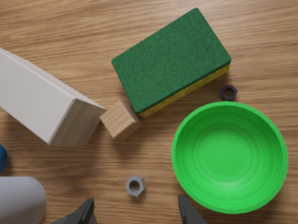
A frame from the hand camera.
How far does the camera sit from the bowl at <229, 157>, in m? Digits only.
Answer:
0.178
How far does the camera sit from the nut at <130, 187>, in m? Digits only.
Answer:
0.197
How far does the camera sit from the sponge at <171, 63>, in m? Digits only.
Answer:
0.183
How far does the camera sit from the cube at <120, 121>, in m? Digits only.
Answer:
0.188
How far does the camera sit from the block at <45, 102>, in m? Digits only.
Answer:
0.176
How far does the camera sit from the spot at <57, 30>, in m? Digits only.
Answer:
0.257
